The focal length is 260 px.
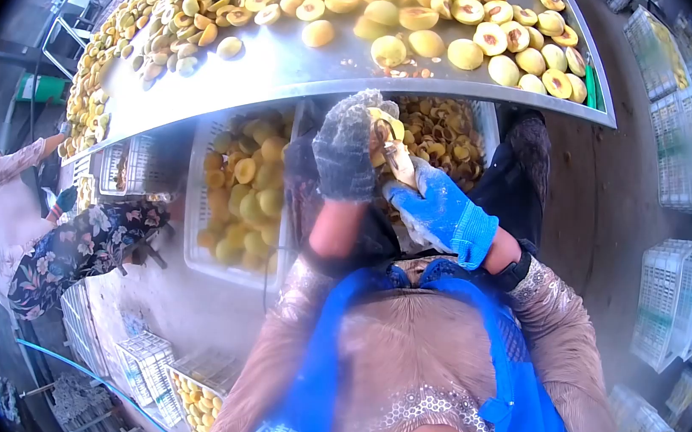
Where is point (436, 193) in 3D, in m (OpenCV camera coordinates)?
(0.086, -0.022, 0.239)

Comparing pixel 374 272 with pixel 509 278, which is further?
pixel 374 272

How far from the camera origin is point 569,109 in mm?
292

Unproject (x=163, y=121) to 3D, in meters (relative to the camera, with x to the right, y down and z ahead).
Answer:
(-0.498, -0.260, 0.547)

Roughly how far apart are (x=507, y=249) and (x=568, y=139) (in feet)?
2.585

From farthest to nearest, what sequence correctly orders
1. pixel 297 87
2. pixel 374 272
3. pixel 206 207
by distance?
pixel 206 207, pixel 297 87, pixel 374 272

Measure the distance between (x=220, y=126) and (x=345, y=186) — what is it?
69.9cm

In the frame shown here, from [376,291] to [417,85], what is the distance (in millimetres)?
305

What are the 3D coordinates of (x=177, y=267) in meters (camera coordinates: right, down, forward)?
(-0.860, 0.258, 1.107)

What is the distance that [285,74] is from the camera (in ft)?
1.496

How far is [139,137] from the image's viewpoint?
834 millimetres

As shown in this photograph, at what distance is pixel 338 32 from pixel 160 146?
37.57 inches

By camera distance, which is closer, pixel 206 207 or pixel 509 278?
pixel 509 278

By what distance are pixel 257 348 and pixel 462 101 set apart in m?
0.706

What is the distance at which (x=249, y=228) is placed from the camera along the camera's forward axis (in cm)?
66.2

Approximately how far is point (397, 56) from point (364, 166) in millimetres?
278

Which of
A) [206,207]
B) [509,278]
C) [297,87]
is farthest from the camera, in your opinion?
[206,207]

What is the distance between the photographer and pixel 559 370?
161 millimetres

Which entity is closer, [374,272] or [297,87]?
[374,272]

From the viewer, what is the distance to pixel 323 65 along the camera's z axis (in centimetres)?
43.9

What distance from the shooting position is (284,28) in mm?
448

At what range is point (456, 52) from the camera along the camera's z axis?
0.364m

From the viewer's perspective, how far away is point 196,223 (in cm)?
71.4
